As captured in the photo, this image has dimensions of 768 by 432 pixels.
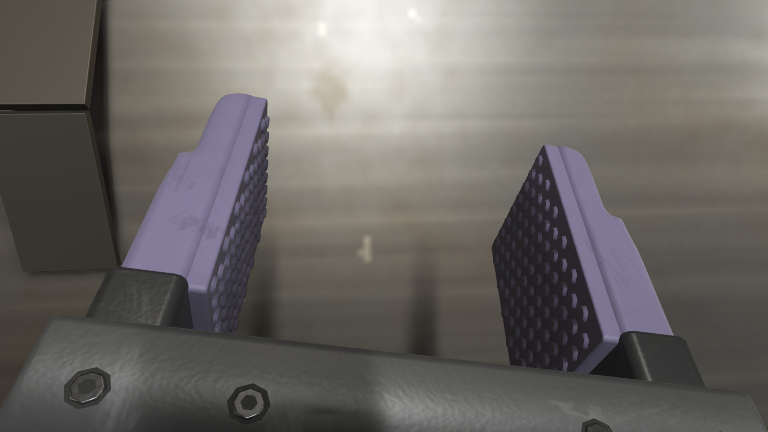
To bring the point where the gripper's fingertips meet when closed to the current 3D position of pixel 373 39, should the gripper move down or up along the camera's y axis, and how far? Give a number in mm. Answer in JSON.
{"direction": "up", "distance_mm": 74}

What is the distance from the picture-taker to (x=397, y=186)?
25.0 centimetres

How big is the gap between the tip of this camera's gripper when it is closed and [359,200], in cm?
11.8

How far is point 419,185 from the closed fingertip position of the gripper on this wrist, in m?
0.121

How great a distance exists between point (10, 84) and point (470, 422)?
22.5 cm

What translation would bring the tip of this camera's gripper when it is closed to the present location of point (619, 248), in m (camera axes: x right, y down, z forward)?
(0.042, 0.015, -0.032)

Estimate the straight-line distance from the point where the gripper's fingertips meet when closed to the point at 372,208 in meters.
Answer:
0.118

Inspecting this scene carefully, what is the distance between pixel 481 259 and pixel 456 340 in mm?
42

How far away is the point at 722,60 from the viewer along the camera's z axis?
265 millimetres

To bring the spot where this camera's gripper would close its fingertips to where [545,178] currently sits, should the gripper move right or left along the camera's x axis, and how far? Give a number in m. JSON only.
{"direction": "right", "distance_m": 0.034}

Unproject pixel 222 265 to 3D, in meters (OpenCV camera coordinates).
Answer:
(-0.027, 0.008, 0.086)

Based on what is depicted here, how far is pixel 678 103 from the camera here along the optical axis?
10.38 inches

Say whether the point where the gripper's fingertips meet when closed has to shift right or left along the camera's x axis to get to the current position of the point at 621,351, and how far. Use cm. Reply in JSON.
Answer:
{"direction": "right", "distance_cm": 3.6}

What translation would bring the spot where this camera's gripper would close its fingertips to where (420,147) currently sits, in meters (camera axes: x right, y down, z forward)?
(0.015, -0.024, 0.119)

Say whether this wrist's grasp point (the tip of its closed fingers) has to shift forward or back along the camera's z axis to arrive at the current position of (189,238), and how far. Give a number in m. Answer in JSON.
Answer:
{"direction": "back", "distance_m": 0.048}

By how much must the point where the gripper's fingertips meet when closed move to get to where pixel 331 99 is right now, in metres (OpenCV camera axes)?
(-0.027, -0.046, 0.113)

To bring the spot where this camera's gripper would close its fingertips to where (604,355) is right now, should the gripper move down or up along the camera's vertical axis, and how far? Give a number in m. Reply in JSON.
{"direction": "down", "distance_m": 0.032}

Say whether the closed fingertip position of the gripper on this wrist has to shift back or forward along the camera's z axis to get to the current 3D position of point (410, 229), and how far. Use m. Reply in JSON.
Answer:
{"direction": "forward", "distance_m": 0.120}

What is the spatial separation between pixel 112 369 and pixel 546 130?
0.767 ft

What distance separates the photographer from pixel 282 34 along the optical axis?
241 mm
